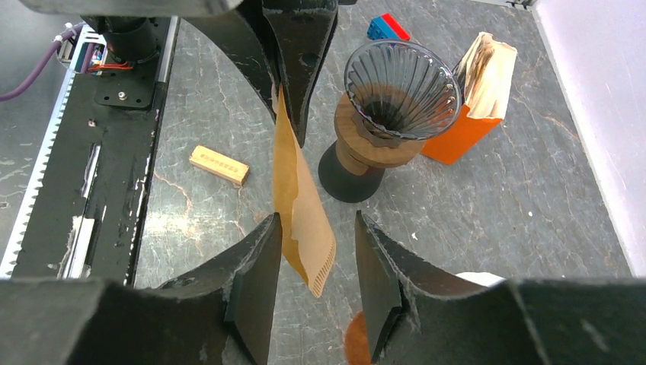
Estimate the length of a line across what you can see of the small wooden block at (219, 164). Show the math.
Actual size ≈ 7.7 cm
Edge pixels: (192, 152), (246, 176)
Size in pixels = √((246 - 192)² + (176 - 152)²) = 59 px
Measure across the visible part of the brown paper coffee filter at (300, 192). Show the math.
Actual size ≈ 2.1 cm
Edge pixels: (274, 201), (315, 187)
Size in pixels = √((315 - 274)² + (201 - 187)²) = 43 px
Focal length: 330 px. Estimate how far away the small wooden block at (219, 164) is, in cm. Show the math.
Distance = focal length · actual size / size in pixels = 330 · 7.7 / 59 = 43.1 cm
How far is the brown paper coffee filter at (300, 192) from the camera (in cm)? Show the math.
Distance = focal length · actual size / size in pixels = 330 · 2.1 / 43 = 16.1 cm
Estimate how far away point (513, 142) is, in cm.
55.7
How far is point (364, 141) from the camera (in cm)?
33.1
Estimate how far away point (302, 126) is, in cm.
18.6
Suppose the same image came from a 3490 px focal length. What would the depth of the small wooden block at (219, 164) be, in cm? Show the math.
Distance = focal length · actual size / size in pixels = 3490 · 7.7 / 59 = 455.5 cm
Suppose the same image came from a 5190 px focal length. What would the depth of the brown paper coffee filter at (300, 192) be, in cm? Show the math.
Distance = focal length · actual size / size in pixels = 5190 · 2.1 / 43 = 253.5 cm
